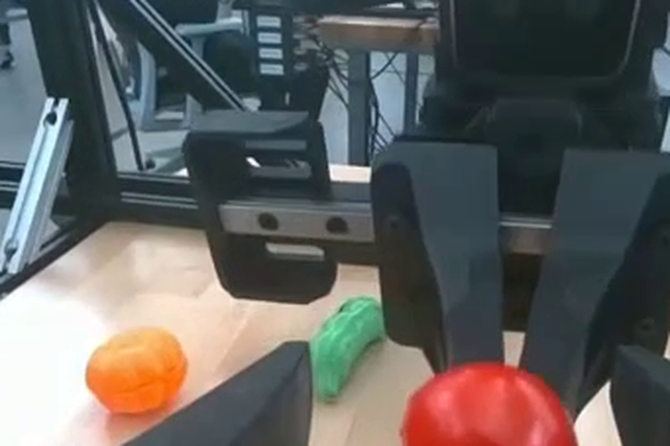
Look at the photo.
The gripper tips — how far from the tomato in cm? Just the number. 2.0
